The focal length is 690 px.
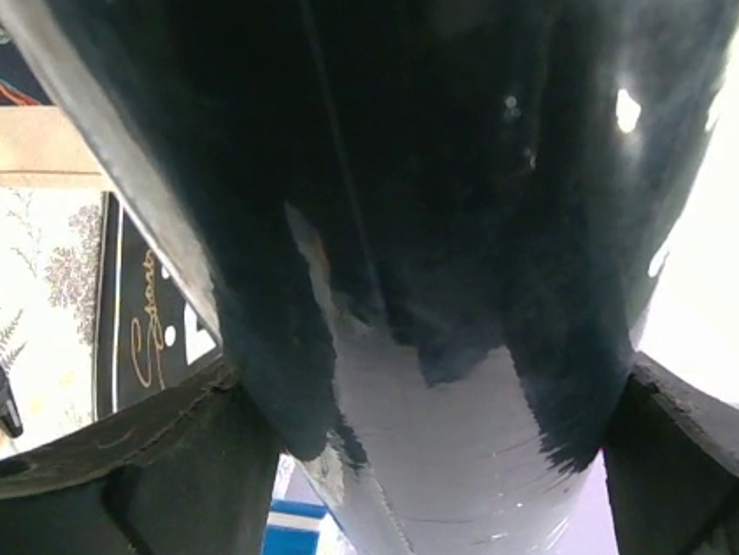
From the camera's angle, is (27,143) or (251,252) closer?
(251,252)

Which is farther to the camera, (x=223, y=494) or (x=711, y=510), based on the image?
(x=223, y=494)

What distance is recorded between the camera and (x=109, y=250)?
584 millimetres

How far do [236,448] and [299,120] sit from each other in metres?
0.075

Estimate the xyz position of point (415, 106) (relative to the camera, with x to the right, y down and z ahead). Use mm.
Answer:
(4, -15, 59)

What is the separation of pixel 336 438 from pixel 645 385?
5.2 centimetres

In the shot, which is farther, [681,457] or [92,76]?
[681,457]

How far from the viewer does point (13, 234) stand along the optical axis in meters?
0.492

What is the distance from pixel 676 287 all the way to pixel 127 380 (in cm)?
78.9

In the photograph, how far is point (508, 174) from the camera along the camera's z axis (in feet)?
0.213

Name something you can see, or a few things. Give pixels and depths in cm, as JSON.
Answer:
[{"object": "tube", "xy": [446, 273], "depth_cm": 7.4}]

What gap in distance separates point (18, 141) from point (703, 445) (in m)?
0.382

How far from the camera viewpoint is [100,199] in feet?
1.905

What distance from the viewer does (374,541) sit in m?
0.144

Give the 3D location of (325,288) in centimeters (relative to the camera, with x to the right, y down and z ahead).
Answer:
(-0.5, 0.1, 7.8)

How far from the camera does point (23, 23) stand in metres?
0.065

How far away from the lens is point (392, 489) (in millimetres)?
116

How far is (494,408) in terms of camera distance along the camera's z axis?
96mm
